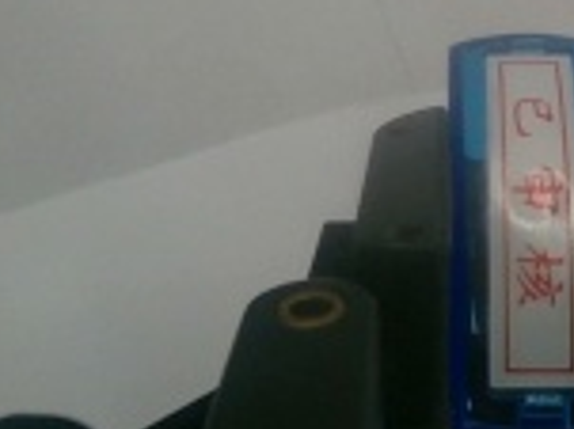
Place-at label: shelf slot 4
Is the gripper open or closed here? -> Can't tell from this view.
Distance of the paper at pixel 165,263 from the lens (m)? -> 0.170
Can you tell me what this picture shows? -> Dark gripper-like parts, one with a brass-coloured ring, sit in front of a pale surface, beside a blue object bearing a white label with red Chinese characters.
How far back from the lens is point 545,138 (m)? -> 0.089
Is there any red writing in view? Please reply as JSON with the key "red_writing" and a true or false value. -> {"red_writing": true}
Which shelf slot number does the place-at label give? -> Slot 4
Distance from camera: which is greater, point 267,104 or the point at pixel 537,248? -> point 267,104
